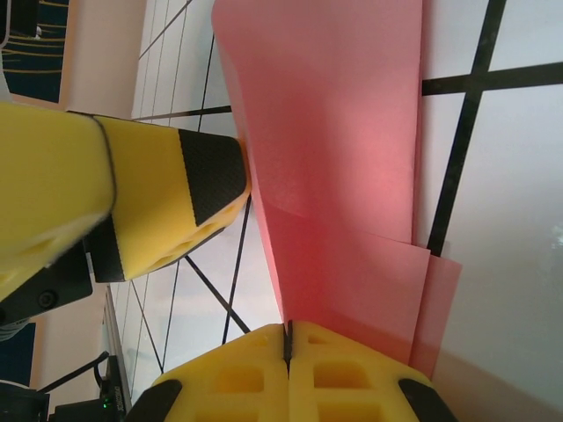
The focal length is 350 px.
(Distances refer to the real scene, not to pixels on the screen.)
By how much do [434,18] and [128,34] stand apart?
0.642 meters

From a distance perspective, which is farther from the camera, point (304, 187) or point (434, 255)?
point (304, 187)

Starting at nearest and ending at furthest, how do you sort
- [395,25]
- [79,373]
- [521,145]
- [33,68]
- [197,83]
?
[521,145], [395,25], [197,83], [79,373], [33,68]

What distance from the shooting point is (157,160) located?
10.4 cm

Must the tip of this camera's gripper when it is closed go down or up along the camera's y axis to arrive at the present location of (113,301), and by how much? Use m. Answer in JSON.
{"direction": "down", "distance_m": 0.111}

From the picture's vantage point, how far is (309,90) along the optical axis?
11.1 cm

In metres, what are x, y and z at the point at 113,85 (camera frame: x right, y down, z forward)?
(-0.288, -0.223, 0.594)

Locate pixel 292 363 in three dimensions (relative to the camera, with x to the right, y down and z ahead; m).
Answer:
(0.002, 0.030, 0.069)

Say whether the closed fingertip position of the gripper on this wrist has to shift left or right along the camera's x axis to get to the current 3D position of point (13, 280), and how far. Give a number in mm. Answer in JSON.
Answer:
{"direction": "left", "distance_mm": 50}

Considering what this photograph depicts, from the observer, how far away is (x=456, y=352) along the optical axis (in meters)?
0.072

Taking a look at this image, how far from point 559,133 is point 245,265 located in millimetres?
126

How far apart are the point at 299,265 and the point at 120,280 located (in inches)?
2.57

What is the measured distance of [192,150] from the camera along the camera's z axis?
10.1 centimetres

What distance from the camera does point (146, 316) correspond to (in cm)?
34.1

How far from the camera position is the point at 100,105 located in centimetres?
59.2

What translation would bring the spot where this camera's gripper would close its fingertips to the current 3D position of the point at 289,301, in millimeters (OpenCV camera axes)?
(1, -7, 17)

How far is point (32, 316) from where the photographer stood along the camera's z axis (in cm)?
11.0

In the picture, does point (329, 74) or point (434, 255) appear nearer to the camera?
point (434, 255)

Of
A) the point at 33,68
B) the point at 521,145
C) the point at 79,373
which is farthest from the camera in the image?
the point at 33,68

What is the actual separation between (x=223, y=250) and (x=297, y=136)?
0.093 metres

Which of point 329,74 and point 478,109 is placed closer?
point 478,109

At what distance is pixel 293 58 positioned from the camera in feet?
0.383

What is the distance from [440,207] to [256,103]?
0.255 ft

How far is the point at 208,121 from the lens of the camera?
8.95 inches

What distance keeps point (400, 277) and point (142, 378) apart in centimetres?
33.2

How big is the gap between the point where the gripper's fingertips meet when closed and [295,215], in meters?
0.039

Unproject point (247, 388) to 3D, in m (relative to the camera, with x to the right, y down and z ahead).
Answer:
(-0.007, 0.037, 0.073)
